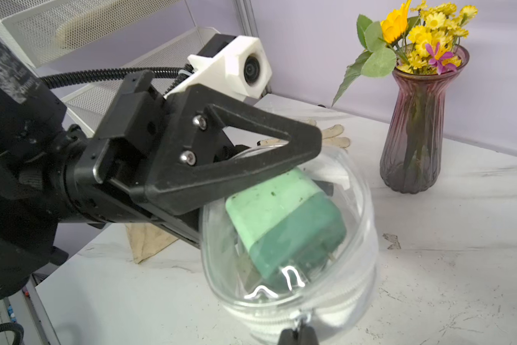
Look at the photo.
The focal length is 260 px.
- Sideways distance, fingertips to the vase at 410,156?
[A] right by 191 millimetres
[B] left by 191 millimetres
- A
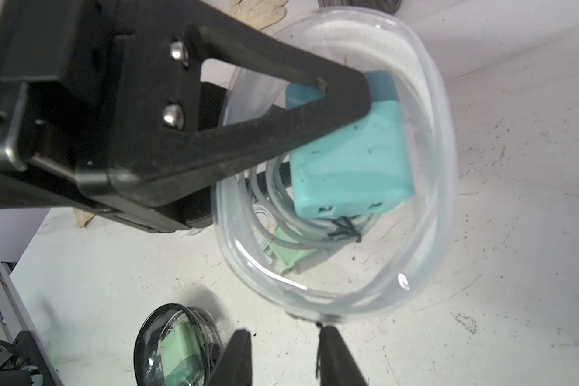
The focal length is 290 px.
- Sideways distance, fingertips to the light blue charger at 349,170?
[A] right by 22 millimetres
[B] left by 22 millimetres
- A
